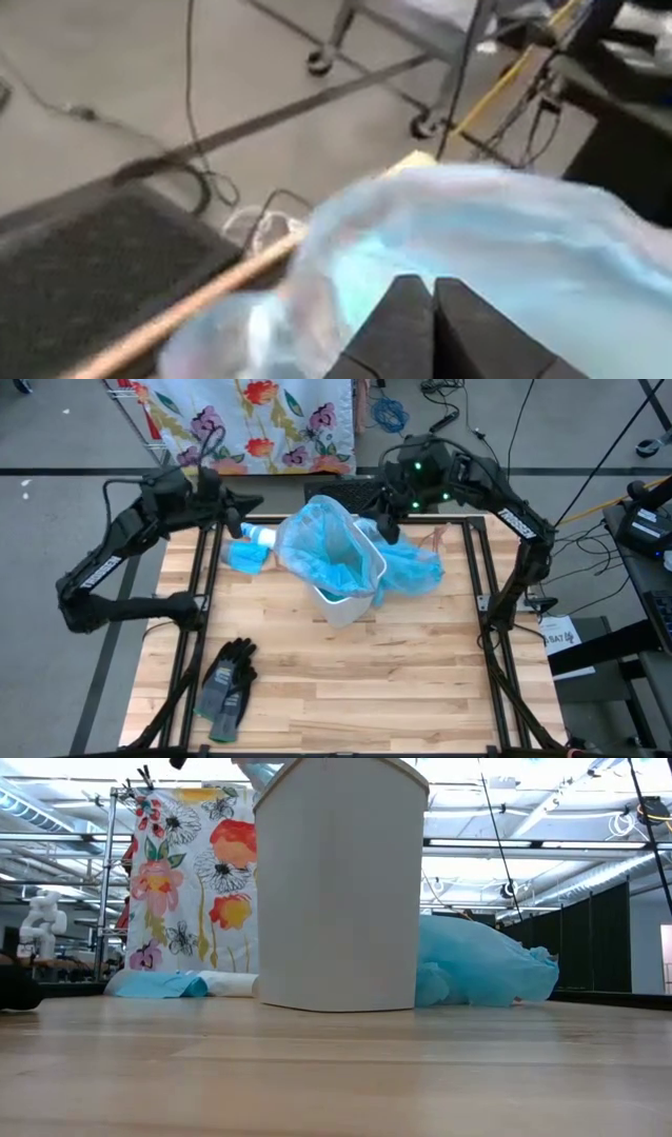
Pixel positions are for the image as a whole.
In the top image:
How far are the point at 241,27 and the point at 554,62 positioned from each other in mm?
2276

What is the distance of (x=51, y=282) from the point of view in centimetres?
91.1

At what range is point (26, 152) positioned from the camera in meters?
1.991

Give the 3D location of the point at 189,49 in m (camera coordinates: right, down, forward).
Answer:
(-0.634, -0.611, 2.805)

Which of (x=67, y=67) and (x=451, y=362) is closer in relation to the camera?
(x=451, y=362)

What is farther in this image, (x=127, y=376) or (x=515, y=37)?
(x=515, y=37)

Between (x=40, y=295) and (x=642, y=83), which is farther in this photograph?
(x=642, y=83)

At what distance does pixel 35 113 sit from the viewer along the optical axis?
7.065 ft

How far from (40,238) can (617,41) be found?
0.984 meters

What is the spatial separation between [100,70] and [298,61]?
2.988 ft

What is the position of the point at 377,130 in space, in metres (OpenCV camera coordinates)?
(0.186, -0.250, 2.716)

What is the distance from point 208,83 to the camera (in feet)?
8.627

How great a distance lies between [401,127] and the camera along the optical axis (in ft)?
9.198

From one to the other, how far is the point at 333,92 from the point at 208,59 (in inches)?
22.12

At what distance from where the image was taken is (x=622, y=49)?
1.035 meters

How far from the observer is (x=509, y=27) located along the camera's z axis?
3.197 metres

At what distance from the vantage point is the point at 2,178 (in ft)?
6.165
